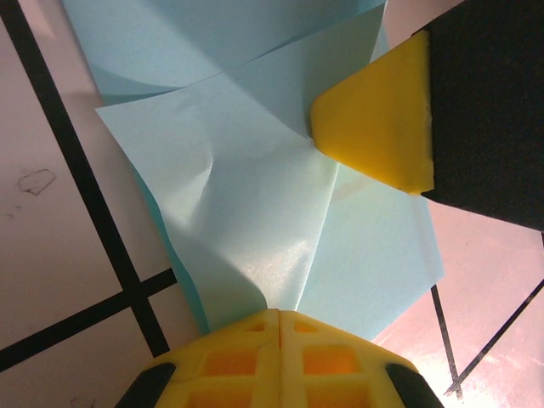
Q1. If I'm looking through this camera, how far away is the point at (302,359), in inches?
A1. 2.7in

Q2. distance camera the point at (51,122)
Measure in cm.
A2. 6.8cm

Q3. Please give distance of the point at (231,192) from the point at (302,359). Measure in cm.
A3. 4.4cm

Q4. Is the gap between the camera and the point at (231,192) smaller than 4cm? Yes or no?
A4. No

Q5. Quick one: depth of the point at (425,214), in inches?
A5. 5.2in

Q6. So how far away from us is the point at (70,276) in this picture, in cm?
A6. 7.0cm

